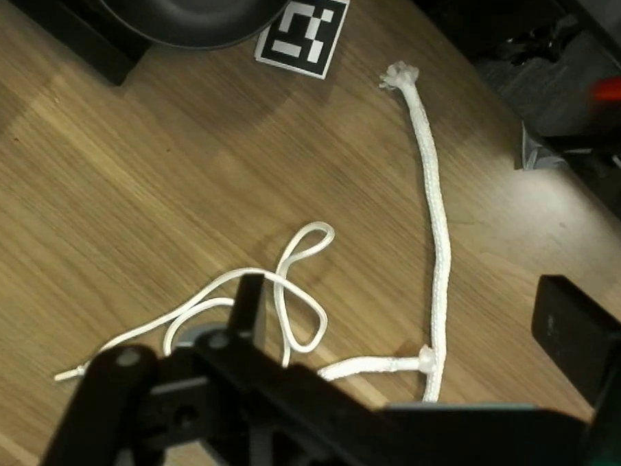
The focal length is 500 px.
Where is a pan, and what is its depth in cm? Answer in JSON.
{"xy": [198, 3], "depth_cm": 42.8}
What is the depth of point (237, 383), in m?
0.10
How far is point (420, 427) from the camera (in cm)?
9.0
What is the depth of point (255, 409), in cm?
9.3
